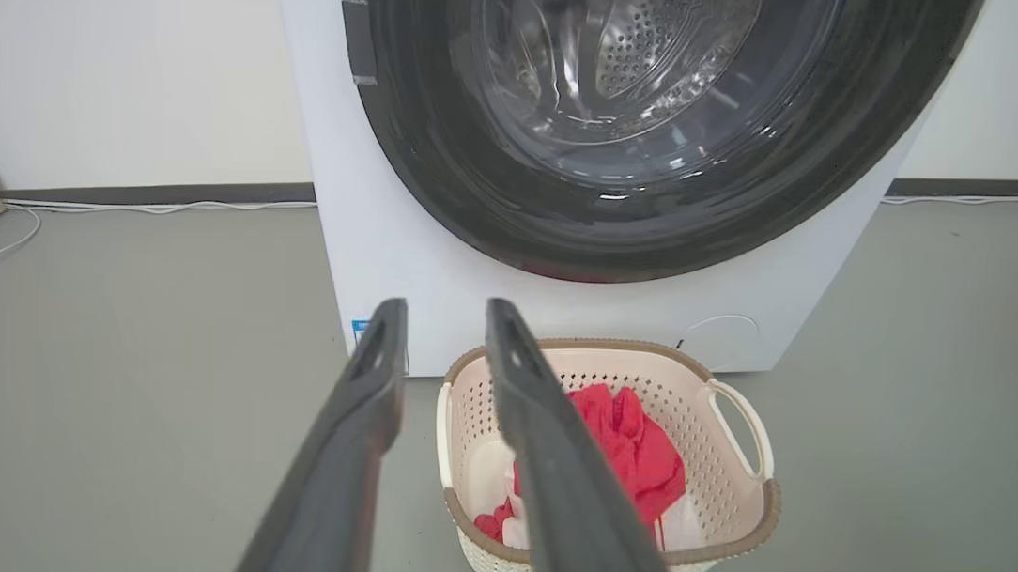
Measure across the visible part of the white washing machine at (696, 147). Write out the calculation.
Actual span ≈ 59.3 cm
Opposite edges: (309, 147), (908, 147)
Apparent span = 908 − 309 = 599 px
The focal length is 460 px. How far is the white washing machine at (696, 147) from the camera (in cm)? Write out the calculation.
Depth = focal length × actual span ÷ apparent span = 460 × 59.3 ÷ 599 = 45.5 cm
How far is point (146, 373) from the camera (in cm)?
66.9
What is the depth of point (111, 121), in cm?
94.8
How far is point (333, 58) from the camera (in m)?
0.395
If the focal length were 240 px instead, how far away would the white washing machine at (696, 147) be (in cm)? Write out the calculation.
Depth = focal length × actual span ÷ apparent span = 240 × 59.3 ÷ 599 = 23.8 cm
